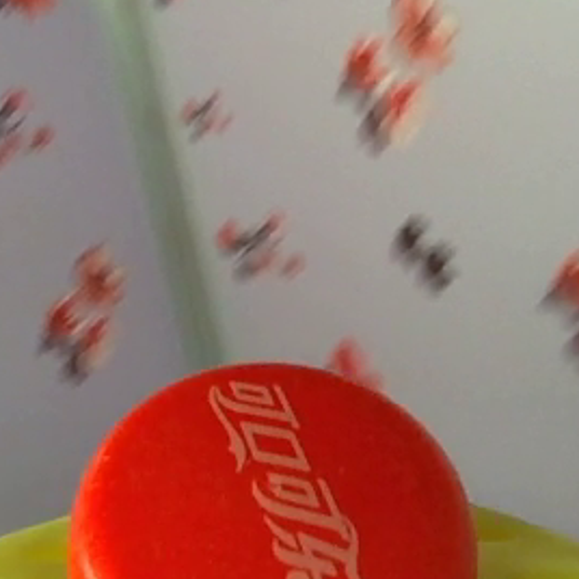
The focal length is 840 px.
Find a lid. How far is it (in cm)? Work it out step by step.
Location: (271, 564)
Endpoints: (70, 547), (476, 547)
Size in pixels = 476 − 70 = 406 px
Physical size ≈ 3.2 cm
Distance from the camera = focal length × physical size ÷ size in pixels = 840 × 3.2 ÷ 406 = 6.6 cm
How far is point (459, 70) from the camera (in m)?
0.636
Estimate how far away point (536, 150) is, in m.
0.608
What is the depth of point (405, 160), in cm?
70.2
